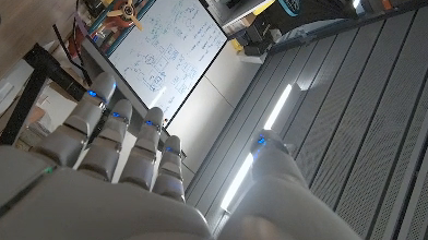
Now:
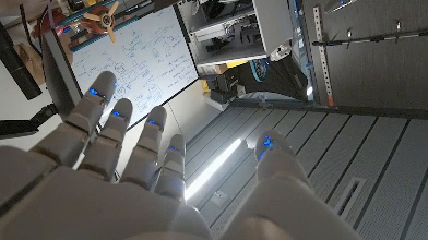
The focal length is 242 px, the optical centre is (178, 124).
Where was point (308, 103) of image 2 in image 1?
[358, 17]
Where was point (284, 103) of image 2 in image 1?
[329, 28]
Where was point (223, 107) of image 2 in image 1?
[262, 59]
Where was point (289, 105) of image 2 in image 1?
[336, 28]
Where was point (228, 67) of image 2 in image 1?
[256, 14]
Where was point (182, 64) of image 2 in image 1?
[208, 32]
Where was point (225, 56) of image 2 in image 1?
[249, 4]
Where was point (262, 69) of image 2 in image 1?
[294, 1]
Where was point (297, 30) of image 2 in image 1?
out of view
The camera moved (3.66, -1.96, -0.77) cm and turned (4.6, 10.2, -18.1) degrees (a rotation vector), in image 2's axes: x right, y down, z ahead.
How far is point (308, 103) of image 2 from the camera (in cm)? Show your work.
Match in image 1: (358, 17)
Lens distortion: small, but non-square pixels can throw off triangulation
Depth by eye ≈ 250.0 cm
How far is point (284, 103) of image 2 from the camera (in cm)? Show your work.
Match in image 1: (329, 28)
Lens distortion: small, but non-square pixels can throw off triangulation
Depth by eye ≈ 268.6 cm
